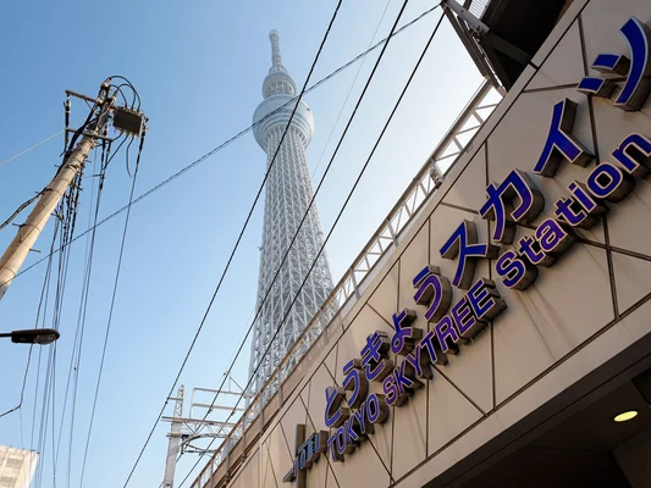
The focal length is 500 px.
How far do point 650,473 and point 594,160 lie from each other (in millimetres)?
3532

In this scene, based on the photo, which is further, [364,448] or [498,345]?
[364,448]

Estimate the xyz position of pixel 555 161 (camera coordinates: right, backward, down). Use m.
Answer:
(2.12, -4.59, -0.76)

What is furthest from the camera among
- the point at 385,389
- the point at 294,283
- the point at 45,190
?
the point at 294,283

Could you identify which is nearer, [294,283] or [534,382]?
[534,382]

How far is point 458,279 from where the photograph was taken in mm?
5486

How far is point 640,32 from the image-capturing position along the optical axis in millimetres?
3979

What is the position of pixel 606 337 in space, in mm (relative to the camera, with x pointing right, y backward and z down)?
(2153, -3811, 716)

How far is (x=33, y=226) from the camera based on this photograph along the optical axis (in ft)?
25.2

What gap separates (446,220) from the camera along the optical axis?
20.0 ft

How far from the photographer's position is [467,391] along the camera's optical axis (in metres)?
5.17

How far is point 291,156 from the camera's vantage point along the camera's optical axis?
69.9 m

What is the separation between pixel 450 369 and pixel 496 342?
0.77 meters

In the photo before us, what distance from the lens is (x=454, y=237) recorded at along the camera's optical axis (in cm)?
570

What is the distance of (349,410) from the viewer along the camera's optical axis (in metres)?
7.43

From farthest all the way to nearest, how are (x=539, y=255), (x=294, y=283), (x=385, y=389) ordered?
(x=294, y=283) > (x=385, y=389) > (x=539, y=255)

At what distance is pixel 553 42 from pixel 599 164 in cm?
167

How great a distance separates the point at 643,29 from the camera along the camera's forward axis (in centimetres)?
397

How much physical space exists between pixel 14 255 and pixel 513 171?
6982 mm

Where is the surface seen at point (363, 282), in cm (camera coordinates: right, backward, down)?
(66, -864, 67)

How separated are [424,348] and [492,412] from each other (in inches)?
49.8

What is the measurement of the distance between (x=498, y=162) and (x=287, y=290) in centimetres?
5018
